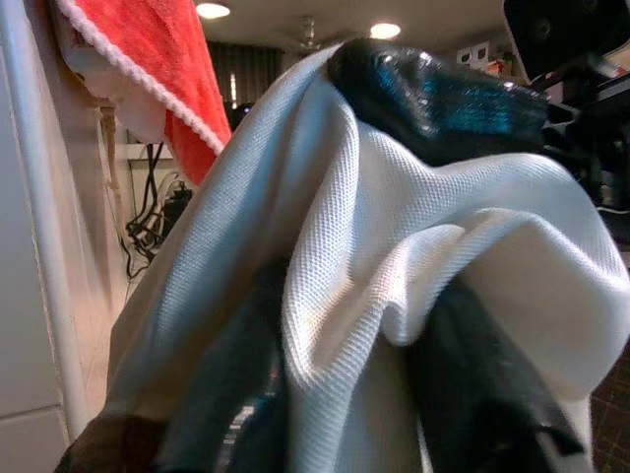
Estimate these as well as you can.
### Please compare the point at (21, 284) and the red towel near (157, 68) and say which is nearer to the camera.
I'd say the point at (21, 284).

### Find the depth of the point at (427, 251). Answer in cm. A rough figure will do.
7 cm, roughly.

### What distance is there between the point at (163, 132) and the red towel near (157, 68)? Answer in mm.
Just about 92 mm.

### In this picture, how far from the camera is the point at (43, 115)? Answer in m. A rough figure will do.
Somewhere near 0.24 m.

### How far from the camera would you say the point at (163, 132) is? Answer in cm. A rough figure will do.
It's 39 cm away.

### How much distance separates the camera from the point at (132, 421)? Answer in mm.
It's 73 mm away.

